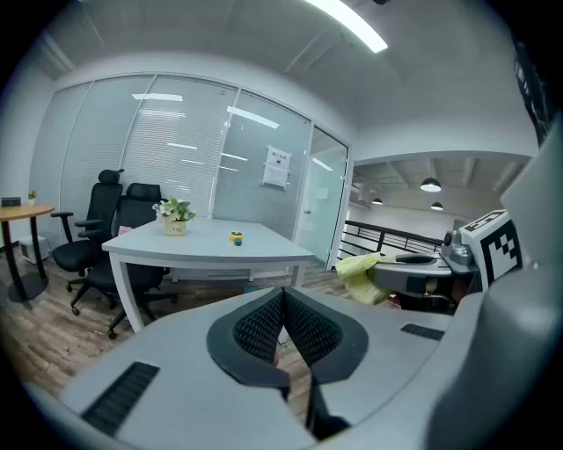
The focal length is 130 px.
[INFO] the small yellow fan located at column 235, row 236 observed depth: 0.74 m
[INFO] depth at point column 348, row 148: 2.24 m
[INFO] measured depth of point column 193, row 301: 1.07 m
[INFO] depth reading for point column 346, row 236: 2.71 m
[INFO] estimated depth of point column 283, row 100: 1.49 m
